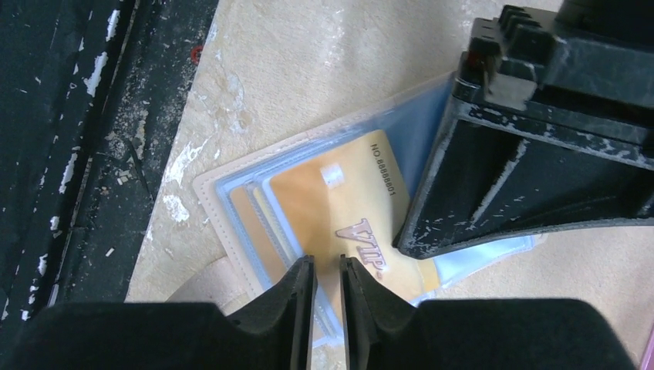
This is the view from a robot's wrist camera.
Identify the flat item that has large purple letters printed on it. It is a yellowish-gold VIP card in a clear plastic sleeve.
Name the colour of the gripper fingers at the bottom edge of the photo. Black
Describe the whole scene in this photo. A close view from above shows a few cards in clear, bluish plastic sleeves lying on a worn, pale speckled surface. A scuffed black object overlaps the cards from the upper right, and a scratched black strip runs down the left side. Dark gripper fingers reach in from the bottom edge.
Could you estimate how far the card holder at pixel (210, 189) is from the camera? 6.3 inches
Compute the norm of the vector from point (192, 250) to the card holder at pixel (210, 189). 1.3 inches
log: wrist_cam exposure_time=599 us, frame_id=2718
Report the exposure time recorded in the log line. 599 us
